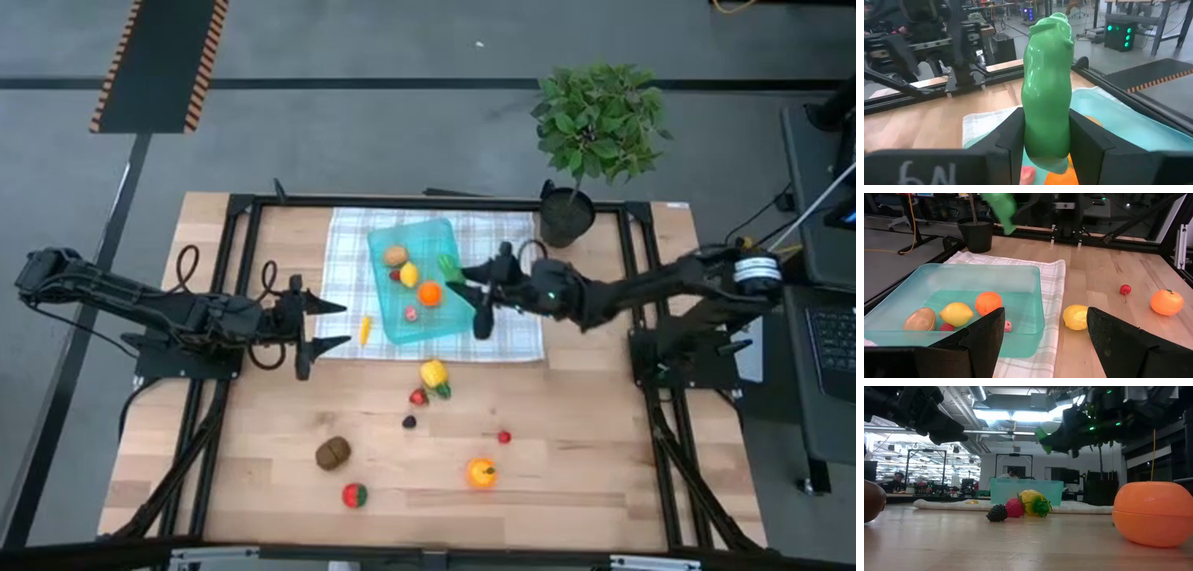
Q1. Which is the far one, the potato @ (x=920, y=319) or the spot at pixel (x=969, y=299)?
A1. the spot at pixel (x=969, y=299)

Q2. Farther one, the lemon @ (x=956, y=314) or the spot at pixel (x=1150, y=262)?
A2. the spot at pixel (x=1150, y=262)

Q3. Is the spot at pixel (x=920, y=236) more than 200 inches from where the picture was taken?
A3. no

